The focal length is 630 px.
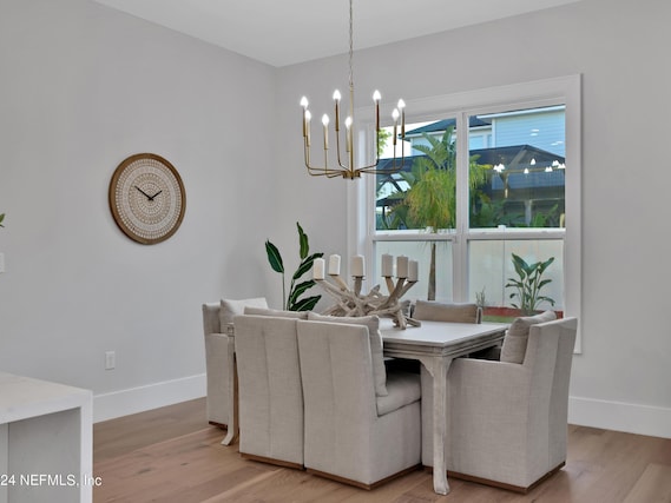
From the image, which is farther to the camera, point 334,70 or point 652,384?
point 334,70

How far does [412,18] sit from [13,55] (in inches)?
103

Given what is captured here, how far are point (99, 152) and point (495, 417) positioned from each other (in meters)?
3.06

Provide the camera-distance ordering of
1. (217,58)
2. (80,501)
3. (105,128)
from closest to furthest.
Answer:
1. (80,501)
2. (105,128)
3. (217,58)

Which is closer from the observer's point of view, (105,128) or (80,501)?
(80,501)

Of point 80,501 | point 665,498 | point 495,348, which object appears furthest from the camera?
point 495,348

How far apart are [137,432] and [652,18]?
415 cm

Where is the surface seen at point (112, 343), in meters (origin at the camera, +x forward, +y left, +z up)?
(4.39, 1.53, -0.63)

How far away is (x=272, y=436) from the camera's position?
3.36 metres

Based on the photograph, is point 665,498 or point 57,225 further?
point 57,225

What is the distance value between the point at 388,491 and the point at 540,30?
3206 mm

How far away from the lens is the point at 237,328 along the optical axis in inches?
135

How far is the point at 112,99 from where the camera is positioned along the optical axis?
440 centimetres

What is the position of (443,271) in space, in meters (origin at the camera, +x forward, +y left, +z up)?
(4.88, -0.84, -0.15)

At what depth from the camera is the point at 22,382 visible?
5.59 feet

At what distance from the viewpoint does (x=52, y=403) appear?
149 centimetres

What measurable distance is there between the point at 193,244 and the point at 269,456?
2118mm

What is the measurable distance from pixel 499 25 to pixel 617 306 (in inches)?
84.1

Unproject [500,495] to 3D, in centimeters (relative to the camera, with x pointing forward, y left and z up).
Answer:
(296, -78, -115)

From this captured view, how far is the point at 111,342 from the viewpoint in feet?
14.4

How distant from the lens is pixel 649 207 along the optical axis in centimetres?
394

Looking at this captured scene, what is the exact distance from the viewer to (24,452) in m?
1.67

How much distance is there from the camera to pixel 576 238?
420cm
